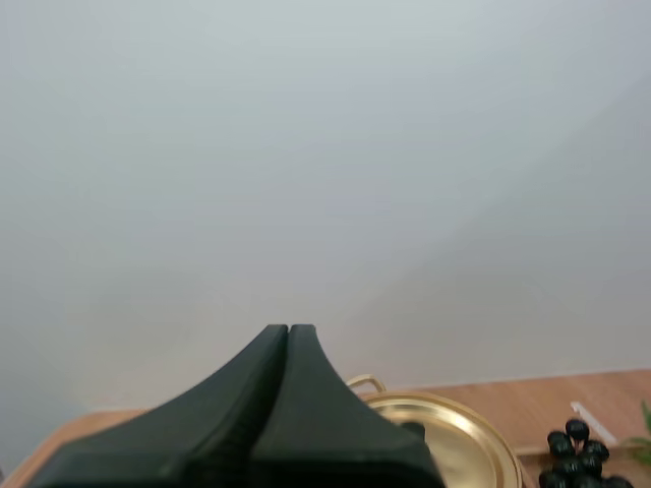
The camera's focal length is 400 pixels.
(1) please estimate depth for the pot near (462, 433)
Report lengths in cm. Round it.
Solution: 39 cm
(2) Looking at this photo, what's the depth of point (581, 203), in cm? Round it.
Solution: 49 cm
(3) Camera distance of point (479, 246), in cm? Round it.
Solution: 50 cm
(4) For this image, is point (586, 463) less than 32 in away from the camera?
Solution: yes
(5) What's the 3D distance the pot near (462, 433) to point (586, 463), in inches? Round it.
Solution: 5 in
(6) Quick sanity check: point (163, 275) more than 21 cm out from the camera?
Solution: yes
